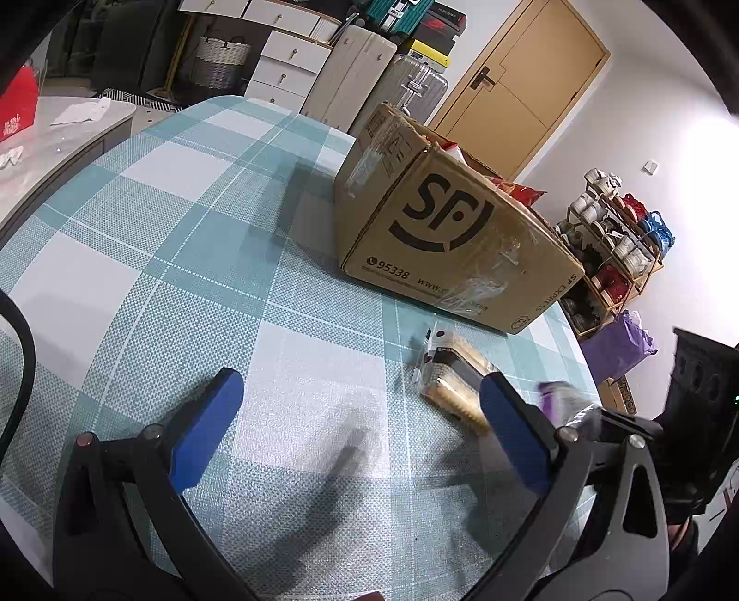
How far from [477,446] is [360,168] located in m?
0.265

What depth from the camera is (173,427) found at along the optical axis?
6.6 cm

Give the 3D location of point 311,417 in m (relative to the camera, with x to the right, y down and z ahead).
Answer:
(-0.028, 0.069, 0.145)

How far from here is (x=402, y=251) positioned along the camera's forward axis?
21.8 cm

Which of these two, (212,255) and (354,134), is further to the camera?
(354,134)

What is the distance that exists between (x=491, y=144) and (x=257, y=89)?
6.801 ft

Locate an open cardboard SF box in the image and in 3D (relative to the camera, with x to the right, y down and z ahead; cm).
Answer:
(444,231), at (6.2, -4.5, 20.6)

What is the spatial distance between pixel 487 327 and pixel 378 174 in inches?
8.25

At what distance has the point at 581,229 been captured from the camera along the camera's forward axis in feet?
5.607

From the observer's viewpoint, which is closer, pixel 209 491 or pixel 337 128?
pixel 209 491

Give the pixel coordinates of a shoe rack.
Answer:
[614, 245]

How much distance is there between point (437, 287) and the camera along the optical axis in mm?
249

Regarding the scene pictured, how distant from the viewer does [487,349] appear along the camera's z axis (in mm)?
280

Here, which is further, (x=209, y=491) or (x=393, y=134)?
(x=393, y=134)

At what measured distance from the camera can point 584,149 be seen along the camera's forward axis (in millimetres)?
1837

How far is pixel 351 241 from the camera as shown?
0.220m

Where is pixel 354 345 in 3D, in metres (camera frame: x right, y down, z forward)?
(-0.005, 0.037, 0.194)

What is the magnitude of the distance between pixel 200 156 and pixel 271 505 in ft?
1.008

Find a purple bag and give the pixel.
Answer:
(619, 347)

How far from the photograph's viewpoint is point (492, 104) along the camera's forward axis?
6.383ft
